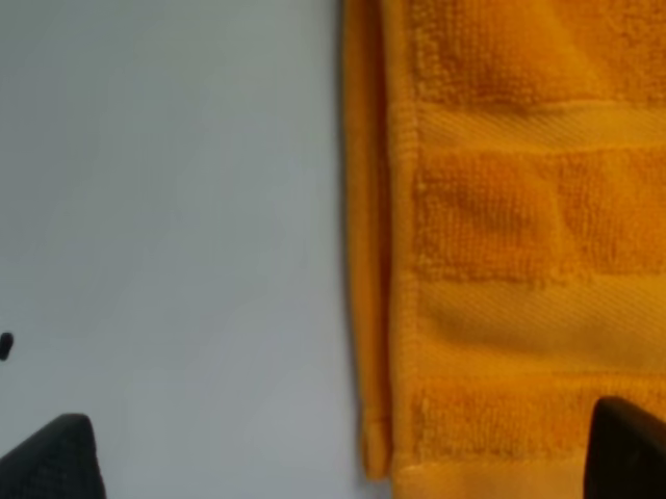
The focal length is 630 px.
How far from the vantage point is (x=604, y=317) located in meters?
0.16

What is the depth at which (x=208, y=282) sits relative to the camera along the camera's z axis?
0.503ft

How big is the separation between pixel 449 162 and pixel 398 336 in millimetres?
46

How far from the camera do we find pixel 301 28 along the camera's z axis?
0.14 metres

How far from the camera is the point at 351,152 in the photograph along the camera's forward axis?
15.2 cm

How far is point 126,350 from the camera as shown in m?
0.16

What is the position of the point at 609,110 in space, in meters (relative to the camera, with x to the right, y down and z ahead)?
(0.065, -0.034, 0.152)

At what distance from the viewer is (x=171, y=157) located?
0.14 m

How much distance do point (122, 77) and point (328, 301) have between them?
7.0cm

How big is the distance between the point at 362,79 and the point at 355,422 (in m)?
0.09

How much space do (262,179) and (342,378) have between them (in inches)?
2.25

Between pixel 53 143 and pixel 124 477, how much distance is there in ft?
0.29

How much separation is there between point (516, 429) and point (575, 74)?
0.09 metres

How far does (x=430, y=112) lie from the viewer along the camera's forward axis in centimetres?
14.7

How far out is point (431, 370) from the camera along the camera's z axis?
16.4cm

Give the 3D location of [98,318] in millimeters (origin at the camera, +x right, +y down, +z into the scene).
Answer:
(-57, 16, 154)

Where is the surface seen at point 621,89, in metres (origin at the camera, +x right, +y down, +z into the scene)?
(0.068, -0.039, 0.152)

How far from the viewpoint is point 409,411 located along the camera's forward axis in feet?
0.54
